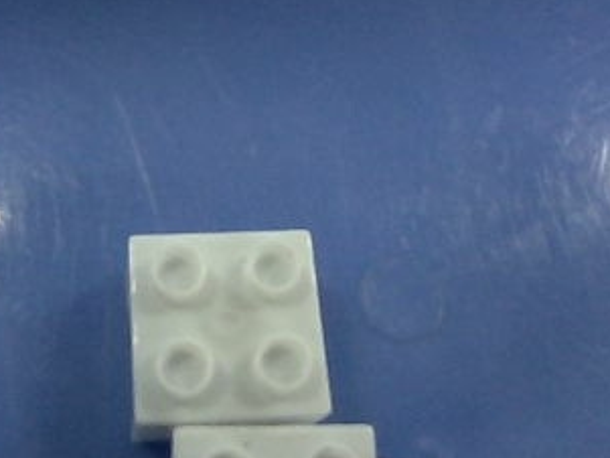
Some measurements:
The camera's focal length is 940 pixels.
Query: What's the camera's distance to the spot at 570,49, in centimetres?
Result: It's roughly 21.6cm from the lens.
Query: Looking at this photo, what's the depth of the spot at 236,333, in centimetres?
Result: Roughly 15.9cm.
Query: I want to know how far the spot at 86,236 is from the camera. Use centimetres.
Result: It's 18.0cm away.
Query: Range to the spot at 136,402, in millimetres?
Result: About 154mm.
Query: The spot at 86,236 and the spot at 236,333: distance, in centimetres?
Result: Just about 4.1cm.
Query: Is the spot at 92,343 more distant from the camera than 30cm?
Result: no
